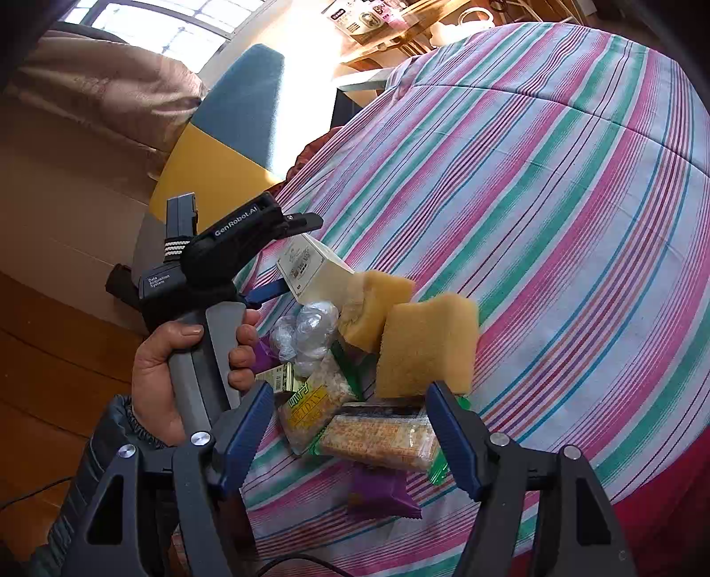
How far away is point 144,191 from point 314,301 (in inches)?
48.47

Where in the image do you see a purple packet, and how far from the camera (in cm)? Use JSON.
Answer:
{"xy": [382, 493], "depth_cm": 14.0}

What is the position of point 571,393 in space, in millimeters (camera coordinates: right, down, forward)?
(124, 46, 109)

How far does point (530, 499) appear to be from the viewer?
101mm

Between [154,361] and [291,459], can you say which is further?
[291,459]

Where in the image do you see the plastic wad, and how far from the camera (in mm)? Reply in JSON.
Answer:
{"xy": [306, 333], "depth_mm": 241}

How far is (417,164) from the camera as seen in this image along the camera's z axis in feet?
0.885

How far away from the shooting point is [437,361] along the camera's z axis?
5.79 inches

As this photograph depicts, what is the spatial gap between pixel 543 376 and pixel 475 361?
4.8cm

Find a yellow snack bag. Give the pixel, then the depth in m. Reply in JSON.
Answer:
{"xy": [320, 404], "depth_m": 0.226}

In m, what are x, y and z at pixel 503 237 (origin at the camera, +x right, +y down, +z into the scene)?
(0.115, -0.054, 0.174)

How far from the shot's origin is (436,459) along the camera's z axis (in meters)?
0.122

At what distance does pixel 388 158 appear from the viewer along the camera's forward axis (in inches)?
12.23

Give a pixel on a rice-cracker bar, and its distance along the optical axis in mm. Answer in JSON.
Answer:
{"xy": [382, 440], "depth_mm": 153}

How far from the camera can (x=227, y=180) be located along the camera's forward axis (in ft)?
2.614

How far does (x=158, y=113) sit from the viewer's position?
596 millimetres

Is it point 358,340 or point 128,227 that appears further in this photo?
point 128,227

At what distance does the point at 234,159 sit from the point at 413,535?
1008 mm

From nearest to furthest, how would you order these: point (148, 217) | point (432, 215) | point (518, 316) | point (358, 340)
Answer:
1. point (518, 316)
2. point (358, 340)
3. point (432, 215)
4. point (148, 217)

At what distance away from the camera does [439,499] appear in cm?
14.1

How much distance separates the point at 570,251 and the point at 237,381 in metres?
0.241
